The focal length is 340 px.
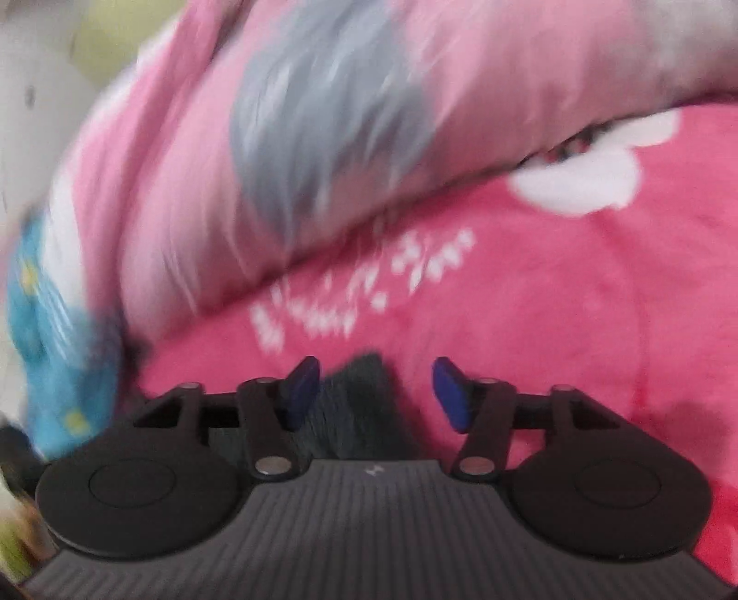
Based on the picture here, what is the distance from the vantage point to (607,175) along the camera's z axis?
0.18 meters

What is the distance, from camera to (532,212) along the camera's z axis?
0.20 meters

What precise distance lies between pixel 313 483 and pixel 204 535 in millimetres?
22

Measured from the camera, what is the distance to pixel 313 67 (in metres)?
0.18

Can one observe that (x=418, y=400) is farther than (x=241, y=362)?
No

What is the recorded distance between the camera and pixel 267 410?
78mm

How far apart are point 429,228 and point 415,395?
11.7cm

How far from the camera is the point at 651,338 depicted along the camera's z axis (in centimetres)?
12.9

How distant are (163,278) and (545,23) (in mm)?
348

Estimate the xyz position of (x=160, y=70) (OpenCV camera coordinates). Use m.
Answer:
(-0.288, -0.293, 0.329)

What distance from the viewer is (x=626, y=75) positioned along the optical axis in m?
0.13

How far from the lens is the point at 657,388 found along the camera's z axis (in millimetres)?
116

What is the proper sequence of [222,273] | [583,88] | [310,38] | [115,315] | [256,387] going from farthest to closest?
[115,315] > [222,273] > [310,38] > [583,88] > [256,387]

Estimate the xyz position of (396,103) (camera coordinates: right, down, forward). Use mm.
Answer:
(13, -101, 170)

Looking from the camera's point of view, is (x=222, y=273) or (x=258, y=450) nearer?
(x=258, y=450)

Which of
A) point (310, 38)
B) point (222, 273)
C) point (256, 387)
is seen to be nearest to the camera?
point (256, 387)

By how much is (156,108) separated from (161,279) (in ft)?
0.78

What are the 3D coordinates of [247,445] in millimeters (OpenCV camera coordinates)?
(-26, 33, 63)

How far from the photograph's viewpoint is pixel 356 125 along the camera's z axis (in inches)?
6.94

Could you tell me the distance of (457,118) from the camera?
16.8 cm

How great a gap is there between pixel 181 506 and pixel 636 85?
267 millimetres

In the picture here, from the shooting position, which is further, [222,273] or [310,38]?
[222,273]

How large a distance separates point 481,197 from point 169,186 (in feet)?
0.82
